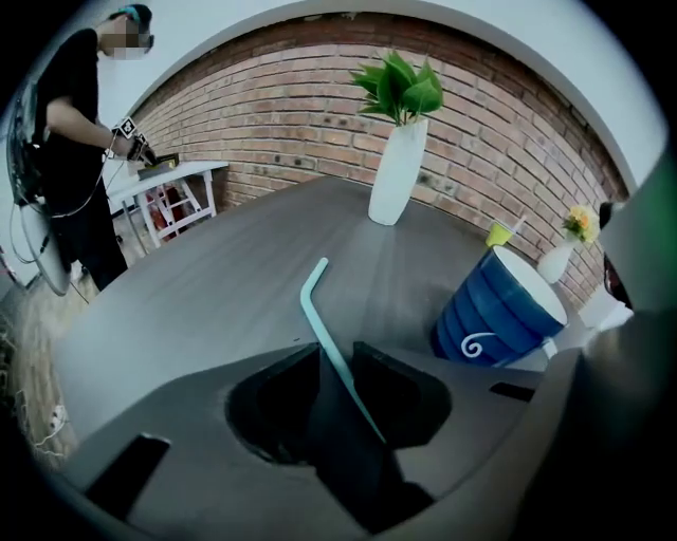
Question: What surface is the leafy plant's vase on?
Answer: A smooth grey tabletop.

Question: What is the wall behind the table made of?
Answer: Reddish-brown brick.

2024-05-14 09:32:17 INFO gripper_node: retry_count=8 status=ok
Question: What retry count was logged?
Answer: The logged retry count was 8.

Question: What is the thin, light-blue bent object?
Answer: A drinking straw.

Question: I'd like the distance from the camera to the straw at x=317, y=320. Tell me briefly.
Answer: Approximately 12.7 cm.

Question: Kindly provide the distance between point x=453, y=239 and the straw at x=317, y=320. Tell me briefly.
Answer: roughly 38.5 cm

